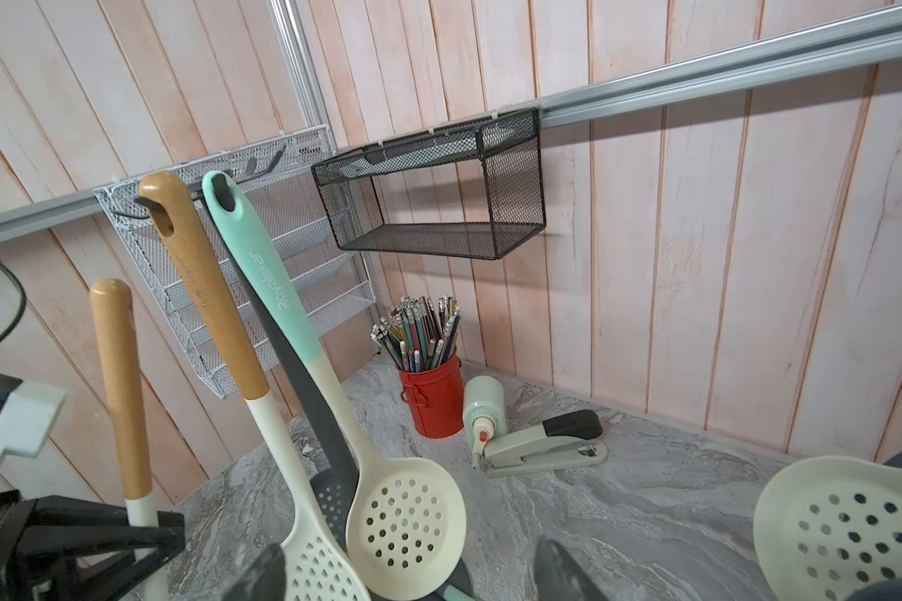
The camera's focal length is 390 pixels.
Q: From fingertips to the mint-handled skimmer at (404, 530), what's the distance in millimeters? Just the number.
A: 255
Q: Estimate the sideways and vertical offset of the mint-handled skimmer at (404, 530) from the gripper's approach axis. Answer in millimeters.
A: 11 to the left, then 192 down
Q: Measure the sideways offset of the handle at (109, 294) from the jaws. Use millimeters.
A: 163 to the left
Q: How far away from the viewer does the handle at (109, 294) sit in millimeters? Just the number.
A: 206
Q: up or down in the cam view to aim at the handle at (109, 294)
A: up
